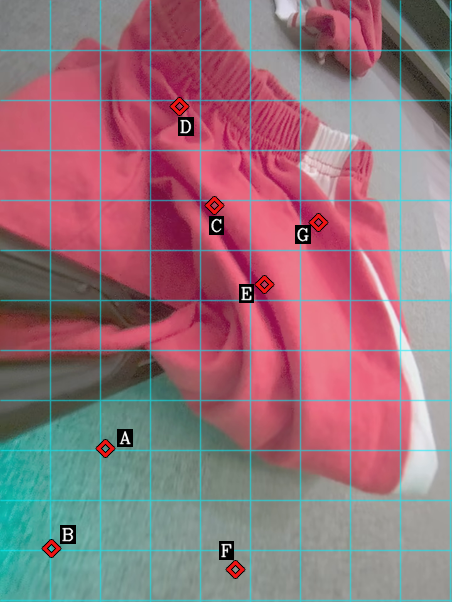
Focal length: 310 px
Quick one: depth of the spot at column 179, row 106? The distance from the camera to the spot at column 179, row 106 comes out to 4.8 in.
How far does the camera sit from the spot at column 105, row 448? The image puts the spot at column 105, row 448 at a depth of 3.5 in.
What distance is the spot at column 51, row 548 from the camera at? The depth at the spot at column 51, row 548 is 2.8 in.
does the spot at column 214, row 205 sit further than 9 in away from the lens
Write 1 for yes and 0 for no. 0
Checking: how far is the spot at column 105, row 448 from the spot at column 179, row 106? The distance from the spot at column 105, row 448 to the spot at column 179, row 106 is 4.9 in.
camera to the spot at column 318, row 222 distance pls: The distance from the camera to the spot at column 318, row 222 is 5.1 in.
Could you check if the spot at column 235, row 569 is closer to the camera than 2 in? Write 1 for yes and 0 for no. 0
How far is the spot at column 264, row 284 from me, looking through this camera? The distance between the lens and the spot at column 264, row 284 is 3.4 in.
